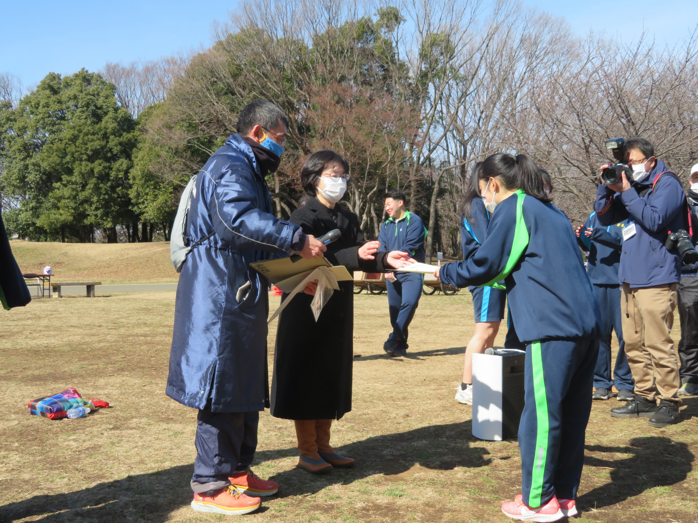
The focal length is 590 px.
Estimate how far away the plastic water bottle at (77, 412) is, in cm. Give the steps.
Edges: (66, 414), (90, 409)
True span: about 19.9 cm
Span in the image = sqrt((90 - 66)^2 + (414 - 409)^2) = 25 px
Distance from the camera = focal length * true span / span in the image = 590 * 19.9 / 25 = 469.6 cm
